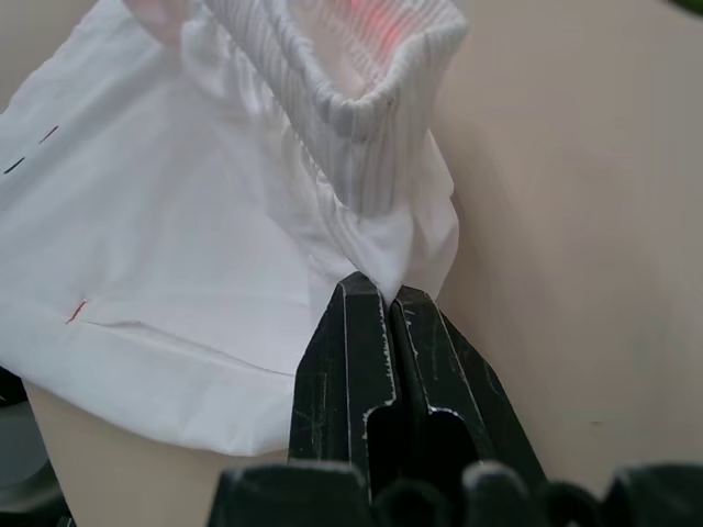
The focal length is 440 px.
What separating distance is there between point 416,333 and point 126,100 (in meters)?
0.243

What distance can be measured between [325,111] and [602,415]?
0.116 m

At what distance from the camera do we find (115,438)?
160mm

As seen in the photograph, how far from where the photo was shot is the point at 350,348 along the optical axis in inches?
2.52

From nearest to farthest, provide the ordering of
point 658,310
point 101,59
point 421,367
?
point 421,367 < point 658,310 < point 101,59

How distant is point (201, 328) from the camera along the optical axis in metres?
0.167

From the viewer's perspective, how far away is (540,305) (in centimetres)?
14.0

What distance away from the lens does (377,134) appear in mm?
69

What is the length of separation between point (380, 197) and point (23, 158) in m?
0.258

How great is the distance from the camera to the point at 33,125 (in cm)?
25.6

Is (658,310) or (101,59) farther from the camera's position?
(101,59)

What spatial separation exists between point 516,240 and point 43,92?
0.954 ft

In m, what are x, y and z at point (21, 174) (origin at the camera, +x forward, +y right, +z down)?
(0.243, -0.185, -0.050)

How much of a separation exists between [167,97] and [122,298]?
115 mm

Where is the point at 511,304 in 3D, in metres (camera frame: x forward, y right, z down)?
(0.142, 0.054, 0.014)

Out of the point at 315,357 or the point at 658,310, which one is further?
the point at 658,310

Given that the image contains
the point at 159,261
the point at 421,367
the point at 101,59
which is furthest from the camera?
the point at 101,59

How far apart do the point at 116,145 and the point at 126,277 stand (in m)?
0.085

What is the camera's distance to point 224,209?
0.187m

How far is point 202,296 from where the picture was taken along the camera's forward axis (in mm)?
175

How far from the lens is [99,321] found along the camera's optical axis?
0.593 ft

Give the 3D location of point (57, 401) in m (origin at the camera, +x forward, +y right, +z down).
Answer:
(0.174, -0.117, 0.057)
